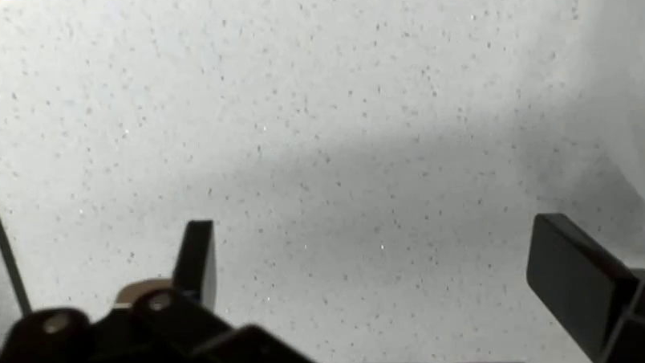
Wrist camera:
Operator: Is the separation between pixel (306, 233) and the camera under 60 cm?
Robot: yes
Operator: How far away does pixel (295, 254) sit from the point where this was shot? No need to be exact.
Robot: 37 cm
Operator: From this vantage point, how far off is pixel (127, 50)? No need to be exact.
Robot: 33 cm
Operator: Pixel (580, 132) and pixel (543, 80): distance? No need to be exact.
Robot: 4 cm
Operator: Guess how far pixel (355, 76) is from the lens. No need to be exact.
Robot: 34 cm
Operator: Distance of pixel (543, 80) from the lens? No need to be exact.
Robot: 35 cm
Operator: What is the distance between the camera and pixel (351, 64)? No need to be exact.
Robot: 34 cm
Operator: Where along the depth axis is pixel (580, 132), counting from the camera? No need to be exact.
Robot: 36 cm
